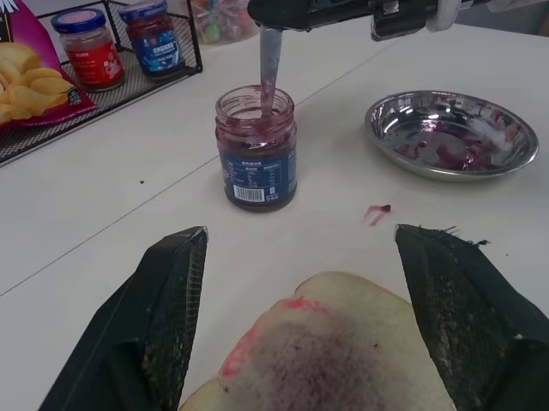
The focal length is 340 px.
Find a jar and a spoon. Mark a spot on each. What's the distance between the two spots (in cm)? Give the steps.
Jar: at (256, 145), depth ≈ 22.1 cm
Spoon: at (268, 63), depth ≈ 22.6 cm
Gap across the image ≈ 5.7 cm
Depth gap = 22.6 - 22.1 = 0.5 cm
Straight-line distance = sqrt(gap across the image^2 + depth gap^2) = sqrt(5.7^2 + 0.5^2) = 5.7 cm
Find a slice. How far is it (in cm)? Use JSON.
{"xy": [330, 359], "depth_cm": 16.9}
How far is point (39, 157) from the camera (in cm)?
33.6
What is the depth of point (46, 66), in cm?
33.3
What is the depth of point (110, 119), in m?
0.383
